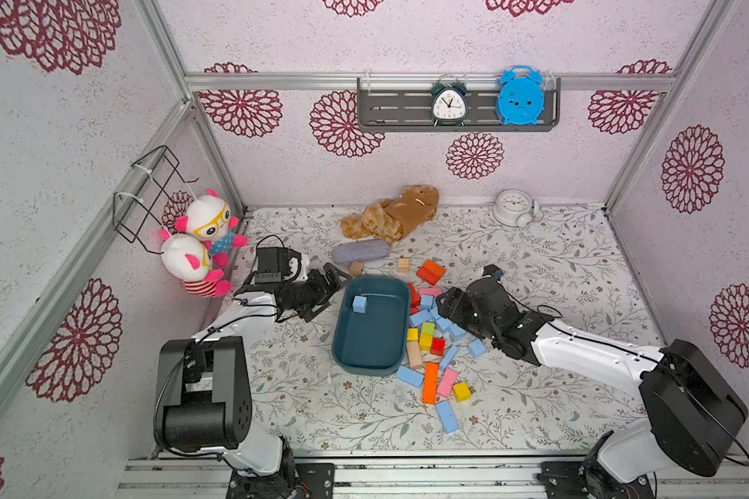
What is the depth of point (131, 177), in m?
0.780
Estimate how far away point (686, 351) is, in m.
0.472
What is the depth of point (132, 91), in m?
0.797
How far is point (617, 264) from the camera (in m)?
1.100
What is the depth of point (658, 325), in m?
1.036
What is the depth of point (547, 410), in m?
0.852
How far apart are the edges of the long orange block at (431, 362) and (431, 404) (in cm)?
9.1
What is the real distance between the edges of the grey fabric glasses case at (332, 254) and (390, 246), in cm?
16.7
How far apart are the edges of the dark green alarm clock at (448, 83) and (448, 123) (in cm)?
9.1
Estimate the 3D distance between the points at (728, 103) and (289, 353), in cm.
111.8
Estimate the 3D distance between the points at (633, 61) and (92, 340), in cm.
128.3
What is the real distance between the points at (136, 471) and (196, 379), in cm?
49.3
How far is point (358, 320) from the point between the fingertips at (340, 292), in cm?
10.6
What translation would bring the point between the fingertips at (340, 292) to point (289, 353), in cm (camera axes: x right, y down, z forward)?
-12.3, 14.8, 0.9
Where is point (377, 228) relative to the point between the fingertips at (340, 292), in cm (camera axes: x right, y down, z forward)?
7.9, -15.4, 9.7
